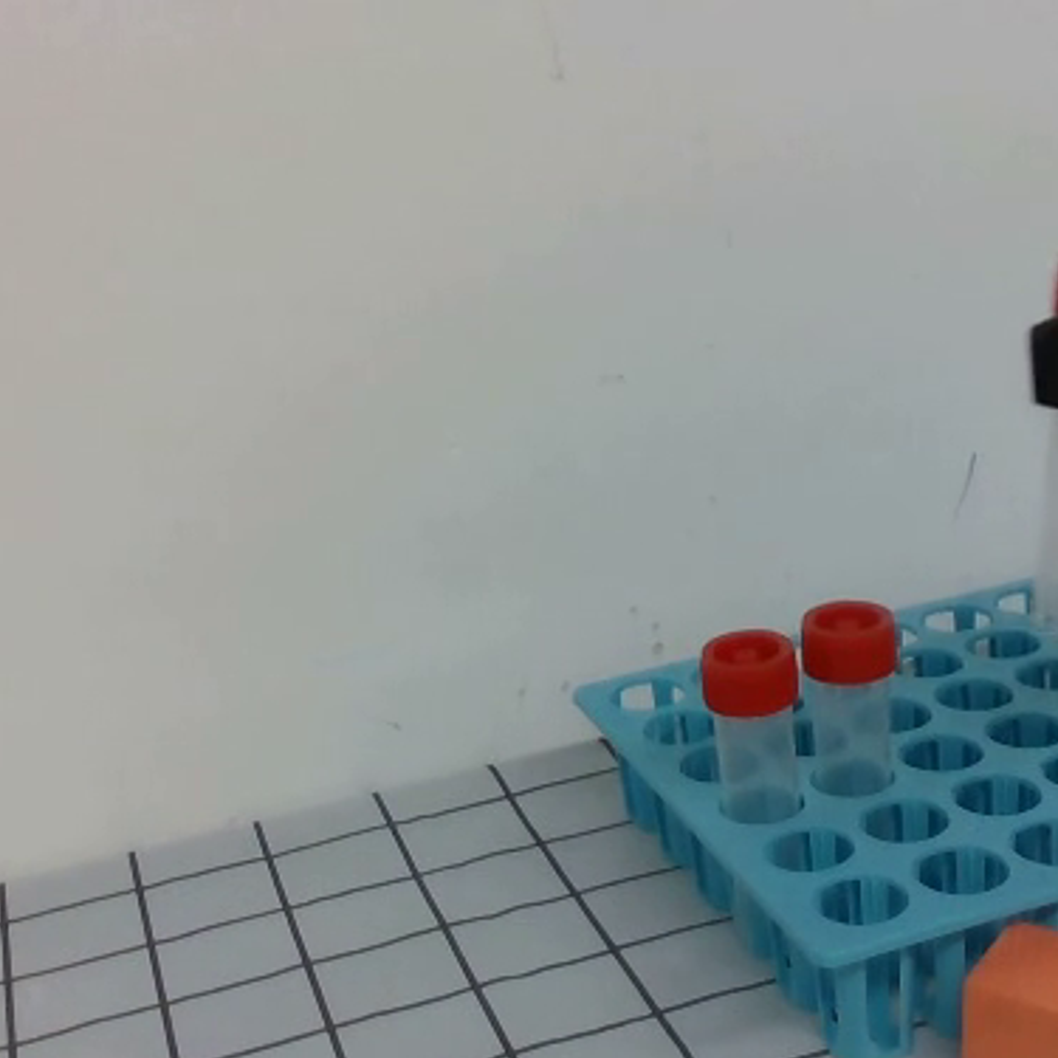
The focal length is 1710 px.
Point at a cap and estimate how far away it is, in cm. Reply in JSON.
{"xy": [751, 664], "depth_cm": 51.4}
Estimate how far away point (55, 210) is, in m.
0.57
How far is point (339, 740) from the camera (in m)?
0.68
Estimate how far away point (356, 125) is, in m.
0.59
